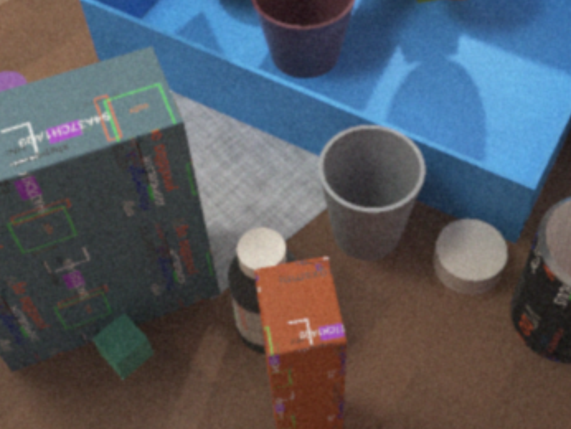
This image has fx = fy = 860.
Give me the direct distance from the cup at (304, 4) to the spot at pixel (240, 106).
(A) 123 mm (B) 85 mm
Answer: A
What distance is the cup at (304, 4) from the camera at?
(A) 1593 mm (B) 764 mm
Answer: B
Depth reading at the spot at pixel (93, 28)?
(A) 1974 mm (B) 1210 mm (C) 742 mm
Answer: C
